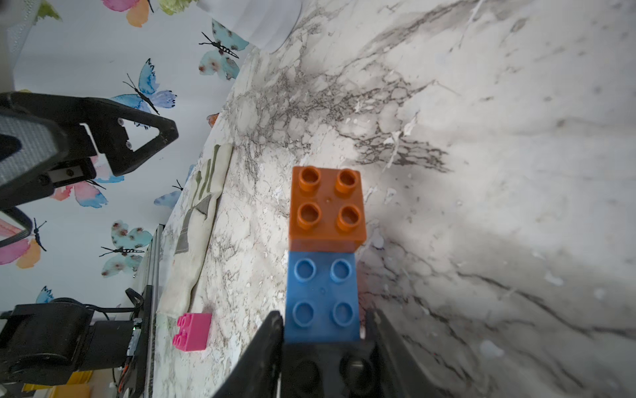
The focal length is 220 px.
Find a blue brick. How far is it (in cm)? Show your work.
Location: (321, 305)
Edges: (286, 297), (357, 297)
Span in pixels = 357 − 286 = 71 px
Physical span ≈ 2.4 cm
Distance = focal length × physical span ÷ span in pixels = 220 × 2.4 ÷ 71 = 7.4 cm
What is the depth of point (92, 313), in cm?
34.4
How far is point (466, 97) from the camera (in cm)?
11.7
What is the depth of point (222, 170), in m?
0.353
